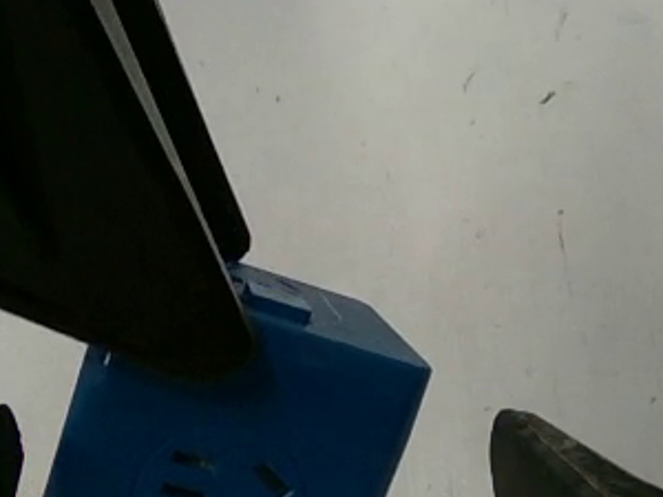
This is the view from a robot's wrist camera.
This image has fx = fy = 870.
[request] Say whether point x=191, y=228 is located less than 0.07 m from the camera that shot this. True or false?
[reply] False.
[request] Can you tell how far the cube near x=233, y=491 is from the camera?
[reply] 0.146 m.
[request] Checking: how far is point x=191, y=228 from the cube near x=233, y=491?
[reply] 0.048 m.
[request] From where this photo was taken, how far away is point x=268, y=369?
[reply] 0.144 m.
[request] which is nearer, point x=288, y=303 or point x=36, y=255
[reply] Point x=36, y=255.
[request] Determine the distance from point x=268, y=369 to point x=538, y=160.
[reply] 0.254 m.
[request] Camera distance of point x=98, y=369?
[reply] 0.140 m.
